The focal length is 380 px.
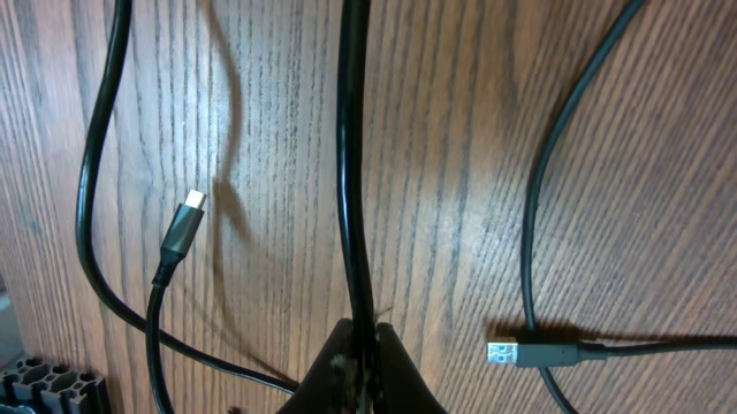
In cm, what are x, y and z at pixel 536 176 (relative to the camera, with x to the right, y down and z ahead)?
(6.4, -1.2, 14.4)

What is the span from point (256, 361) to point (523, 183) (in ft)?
0.557

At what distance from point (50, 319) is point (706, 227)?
34.5cm

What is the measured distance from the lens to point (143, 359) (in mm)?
227

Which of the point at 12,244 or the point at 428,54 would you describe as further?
the point at 12,244

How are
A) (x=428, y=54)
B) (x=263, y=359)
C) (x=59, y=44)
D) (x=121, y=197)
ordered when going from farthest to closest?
(x=263, y=359) > (x=121, y=197) > (x=59, y=44) > (x=428, y=54)

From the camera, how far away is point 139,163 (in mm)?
176

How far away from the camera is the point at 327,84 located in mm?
147

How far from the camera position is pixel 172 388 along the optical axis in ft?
0.761

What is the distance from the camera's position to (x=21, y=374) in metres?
0.237

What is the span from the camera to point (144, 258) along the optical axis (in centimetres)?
19.7

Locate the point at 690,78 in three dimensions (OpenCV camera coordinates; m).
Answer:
(0.107, -0.044, 0.124)

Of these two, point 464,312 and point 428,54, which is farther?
point 464,312

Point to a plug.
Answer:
[185,224]

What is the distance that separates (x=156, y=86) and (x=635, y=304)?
0.225 metres

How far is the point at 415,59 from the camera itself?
138 millimetres

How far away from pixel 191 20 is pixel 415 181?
4.34 inches

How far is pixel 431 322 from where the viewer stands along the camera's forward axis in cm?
17.9
